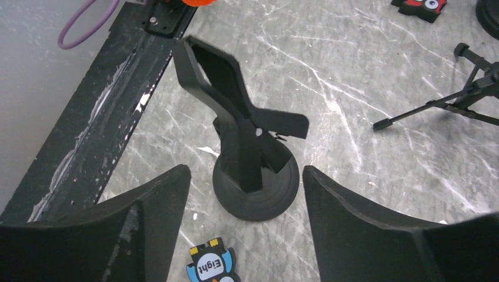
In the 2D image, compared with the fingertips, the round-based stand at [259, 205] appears lower.
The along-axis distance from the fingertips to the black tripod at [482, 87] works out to 5.0 in.
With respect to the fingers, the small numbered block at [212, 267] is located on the left.
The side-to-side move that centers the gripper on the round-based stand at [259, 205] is 0.5 in right.
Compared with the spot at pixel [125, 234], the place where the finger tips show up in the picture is higher.
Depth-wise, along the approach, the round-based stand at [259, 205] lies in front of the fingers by 2.2 in.
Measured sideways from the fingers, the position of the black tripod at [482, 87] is 9.4 in right.
